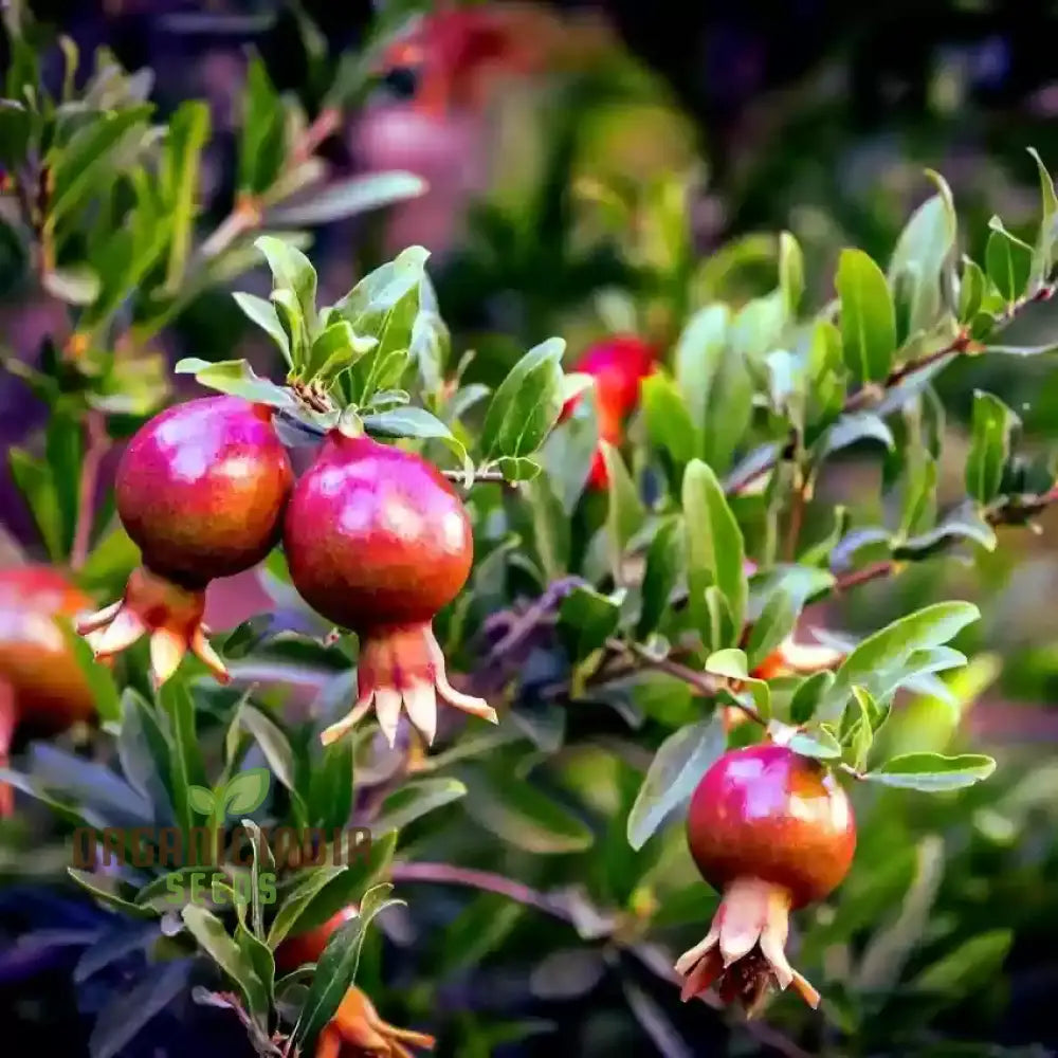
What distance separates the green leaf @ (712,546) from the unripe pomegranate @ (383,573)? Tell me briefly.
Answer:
Roughly 0.118m in a straight line.
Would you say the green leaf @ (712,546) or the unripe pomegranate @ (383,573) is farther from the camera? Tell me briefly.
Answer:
The green leaf is further.
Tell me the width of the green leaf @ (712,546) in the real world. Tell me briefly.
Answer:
Something like 0.015m.
